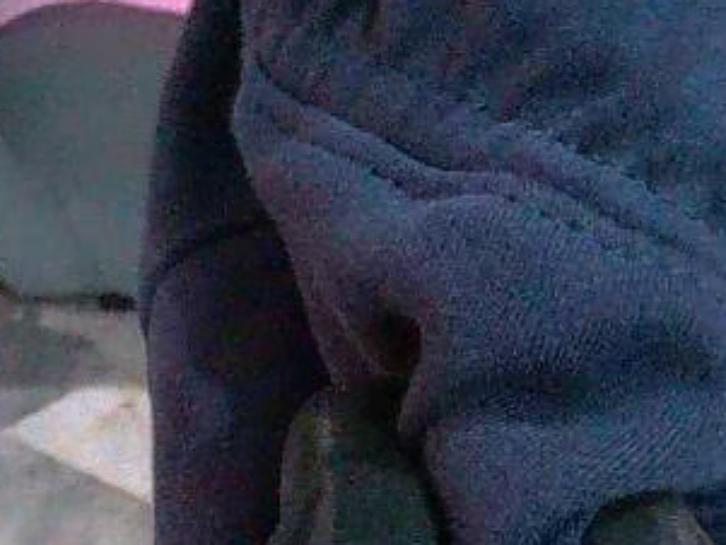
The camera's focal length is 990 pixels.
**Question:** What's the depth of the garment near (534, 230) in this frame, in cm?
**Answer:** 7.5 cm

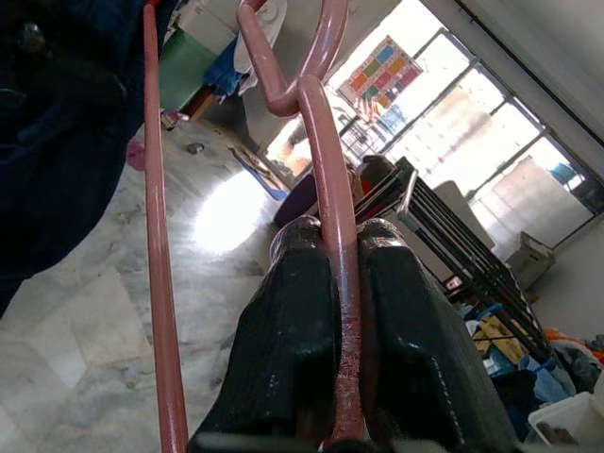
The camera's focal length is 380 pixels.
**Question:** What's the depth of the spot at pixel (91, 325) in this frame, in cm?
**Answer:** 105.5 cm

